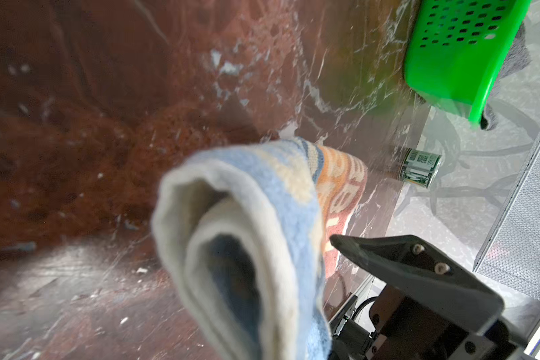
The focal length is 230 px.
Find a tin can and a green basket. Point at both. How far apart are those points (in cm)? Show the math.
Tin can: pixel (421, 163), depth ≈ 48.7 cm
Green basket: pixel (463, 35), depth ≈ 23.9 cm
Gap in the image plane ≈ 15.0 cm
Depth gap = 48.7 − 23.9 = 24.8 cm
Distance = √(gap in the image plane² + depth gap²) = √(15.0² + 24.8²) = 29.0 cm
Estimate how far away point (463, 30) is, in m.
0.24
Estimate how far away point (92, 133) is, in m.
0.08
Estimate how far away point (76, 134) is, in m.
0.08
